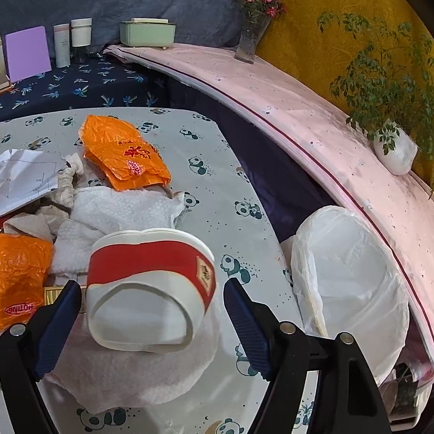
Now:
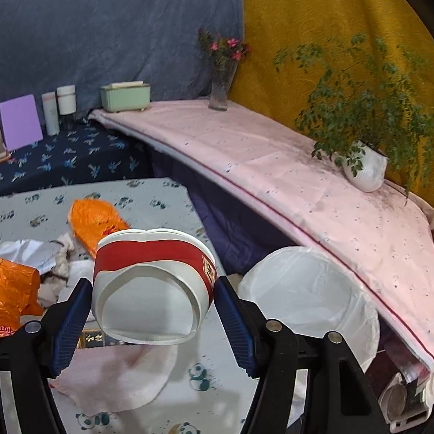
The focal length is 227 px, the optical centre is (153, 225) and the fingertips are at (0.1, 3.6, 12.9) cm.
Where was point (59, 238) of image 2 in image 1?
[65, 157]
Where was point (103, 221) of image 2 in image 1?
[124, 141]
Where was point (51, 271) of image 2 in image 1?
[50, 196]
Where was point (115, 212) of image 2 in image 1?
[137, 134]
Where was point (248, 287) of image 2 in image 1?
[304, 242]
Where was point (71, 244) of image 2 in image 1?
[80, 166]
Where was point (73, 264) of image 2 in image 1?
[80, 191]
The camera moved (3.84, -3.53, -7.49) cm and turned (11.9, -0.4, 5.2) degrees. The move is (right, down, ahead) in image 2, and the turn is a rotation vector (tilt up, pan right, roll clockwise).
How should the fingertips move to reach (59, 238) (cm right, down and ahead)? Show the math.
In image 1: (65, 157)
Lens distortion: too large to triangulate
Depth ≈ 31.9 cm
Right of the camera ≈ -14.1 cm
Down from the camera ≈ 1.9 cm
Offset = (right, down, depth) − fingertips = (-14.1, 1.9, 31.9) − (0.1, 3.6, 12.9) = (-14.2, -1.7, 19.0) cm
Would the fingertips close on that exact spot? no
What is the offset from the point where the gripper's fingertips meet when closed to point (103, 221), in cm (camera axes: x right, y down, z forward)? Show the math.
In image 1: (124, 141)
Lens distortion: too large to triangulate
Depth ≈ 35.1 cm
Right of the camera ≈ -7.9 cm
Down from the camera ≈ -0.6 cm
Offset = (right, down, depth) − fingertips = (-7.9, -0.6, 35.1) − (0.1, 3.6, 12.9) = (-8.0, -4.2, 22.2) cm
Would the fingertips close on that exact spot? no
